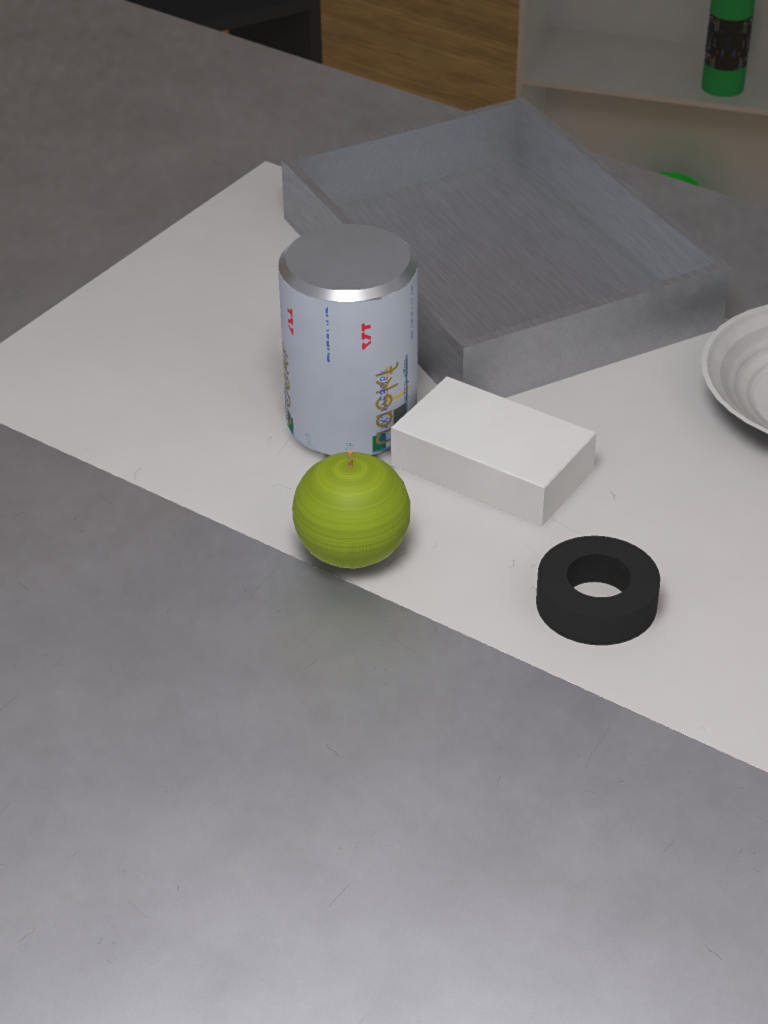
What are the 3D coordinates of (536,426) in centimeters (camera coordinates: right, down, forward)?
(8.2, -4.6, 99.8)

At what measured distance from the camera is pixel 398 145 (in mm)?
1220

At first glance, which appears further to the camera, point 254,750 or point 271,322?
point 271,322

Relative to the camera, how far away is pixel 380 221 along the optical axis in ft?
3.967

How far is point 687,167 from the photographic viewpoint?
2857 millimetres

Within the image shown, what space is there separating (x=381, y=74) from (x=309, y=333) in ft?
8.082

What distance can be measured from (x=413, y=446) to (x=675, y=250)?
0.242 m

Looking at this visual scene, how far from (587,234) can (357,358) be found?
0.925 ft

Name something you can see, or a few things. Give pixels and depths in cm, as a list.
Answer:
- box (493, 450): 98.2 cm

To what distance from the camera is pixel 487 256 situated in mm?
1175

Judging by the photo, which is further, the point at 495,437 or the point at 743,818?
the point at 495,437

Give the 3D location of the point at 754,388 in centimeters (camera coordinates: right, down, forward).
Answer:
(21.3, -7.1, 106.2)

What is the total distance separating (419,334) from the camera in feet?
3.528

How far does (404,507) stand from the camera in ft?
3.055

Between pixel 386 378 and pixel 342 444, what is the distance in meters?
0.047

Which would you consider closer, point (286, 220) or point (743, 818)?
point (743, 818)

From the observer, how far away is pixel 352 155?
120.7 centimetres

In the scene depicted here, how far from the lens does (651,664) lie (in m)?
0.897
